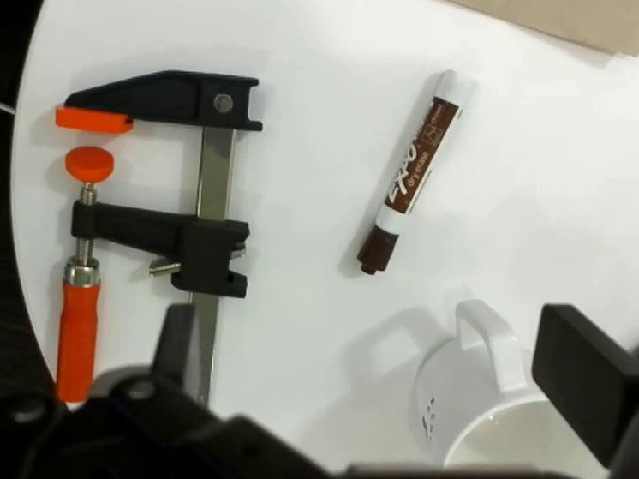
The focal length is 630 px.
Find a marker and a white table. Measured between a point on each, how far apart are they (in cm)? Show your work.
Marker: pixel (414, 171), depth ≈ 33.8 cm
White table: pixel (173, 13), depth ≈ 32.4 cm
Difference across the image ≈ 15.1 cm
Depth difference = 33.8 - 32.4 = 1.4 cm
Straight-line distance = sqrt(difference across the image^2 + depth difference^2) = sqrt(15.1^2 + 1.4^2) = 15.2 cm
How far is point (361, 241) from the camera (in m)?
0.37
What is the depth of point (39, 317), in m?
0.38
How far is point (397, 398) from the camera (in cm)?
40.6
